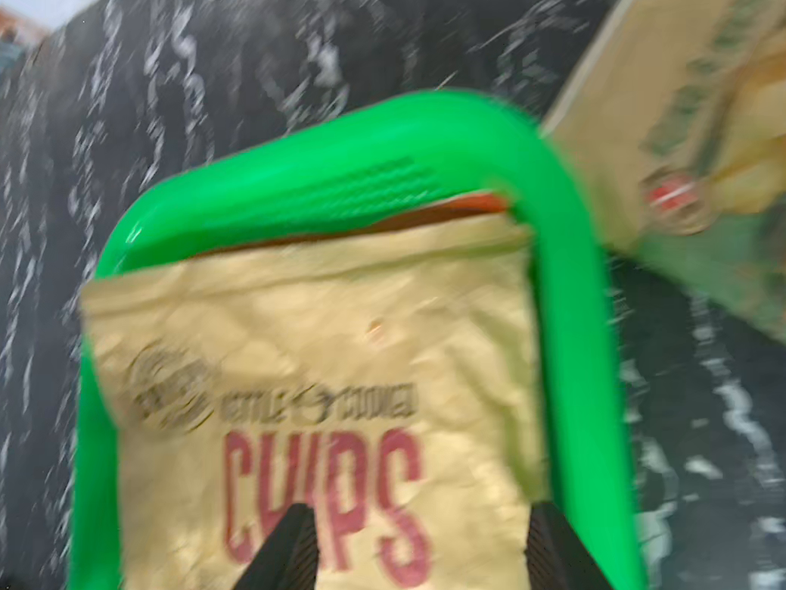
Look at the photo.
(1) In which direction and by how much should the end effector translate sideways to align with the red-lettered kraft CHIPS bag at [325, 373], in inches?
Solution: 2 inches left
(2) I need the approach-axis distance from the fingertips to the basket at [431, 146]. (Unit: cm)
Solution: 13 centimeters
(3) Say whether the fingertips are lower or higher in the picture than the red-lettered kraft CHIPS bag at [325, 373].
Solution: lower
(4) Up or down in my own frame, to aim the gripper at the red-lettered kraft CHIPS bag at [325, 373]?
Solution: down
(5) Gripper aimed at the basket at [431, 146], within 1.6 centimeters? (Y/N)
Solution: N
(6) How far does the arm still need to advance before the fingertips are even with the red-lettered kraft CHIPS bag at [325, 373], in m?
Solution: 0.12 meters
